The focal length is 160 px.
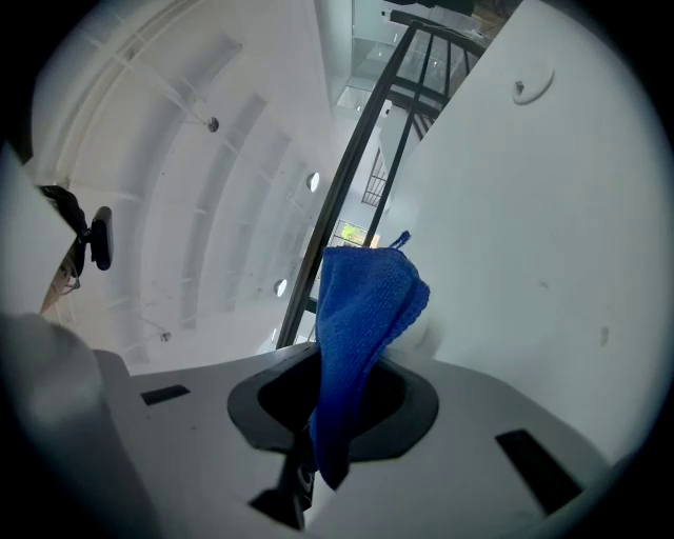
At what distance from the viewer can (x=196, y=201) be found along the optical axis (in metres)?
2.382

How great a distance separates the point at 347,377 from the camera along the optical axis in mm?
78

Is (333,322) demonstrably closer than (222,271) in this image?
Yes

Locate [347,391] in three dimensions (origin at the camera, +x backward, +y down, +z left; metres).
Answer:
(-0.077, 0.070, -0.005)

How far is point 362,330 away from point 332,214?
0.661 m

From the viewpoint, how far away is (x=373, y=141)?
10.884ft

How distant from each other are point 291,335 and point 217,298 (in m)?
4.188

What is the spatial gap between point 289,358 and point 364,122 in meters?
0.961

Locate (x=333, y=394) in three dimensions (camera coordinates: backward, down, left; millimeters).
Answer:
(-78, 73, 3)

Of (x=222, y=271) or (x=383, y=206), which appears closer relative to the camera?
(x=383, y=206)

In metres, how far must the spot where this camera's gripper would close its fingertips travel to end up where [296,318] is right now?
0.701

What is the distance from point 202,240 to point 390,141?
4049 mm

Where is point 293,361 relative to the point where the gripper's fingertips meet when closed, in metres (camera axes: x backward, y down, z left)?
(0.029, -0.002, 0.017)

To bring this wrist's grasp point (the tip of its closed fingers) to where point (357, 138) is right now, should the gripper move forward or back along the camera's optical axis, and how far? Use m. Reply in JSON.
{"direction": "forward", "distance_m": 0.532}

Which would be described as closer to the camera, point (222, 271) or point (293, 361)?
point (293, 361)

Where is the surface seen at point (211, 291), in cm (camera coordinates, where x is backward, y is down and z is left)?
(-341.4, 59.1, 321.0)

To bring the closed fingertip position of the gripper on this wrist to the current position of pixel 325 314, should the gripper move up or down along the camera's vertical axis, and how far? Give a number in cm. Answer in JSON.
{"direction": "up", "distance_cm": 2.4}

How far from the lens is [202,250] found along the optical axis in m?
2.902

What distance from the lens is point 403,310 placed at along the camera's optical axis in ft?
0.280

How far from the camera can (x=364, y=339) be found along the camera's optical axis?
82 millimetres

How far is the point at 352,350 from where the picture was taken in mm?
81

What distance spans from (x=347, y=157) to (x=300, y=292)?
26.22 inches

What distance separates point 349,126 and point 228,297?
18.158 ft

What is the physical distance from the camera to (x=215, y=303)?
11.949ft

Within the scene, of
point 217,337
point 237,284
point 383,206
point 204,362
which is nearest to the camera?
point 383,206

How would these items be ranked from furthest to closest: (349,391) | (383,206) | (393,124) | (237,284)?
(237,284) > (393,124) > (383,206) > (349,391)

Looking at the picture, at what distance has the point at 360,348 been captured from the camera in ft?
0.266
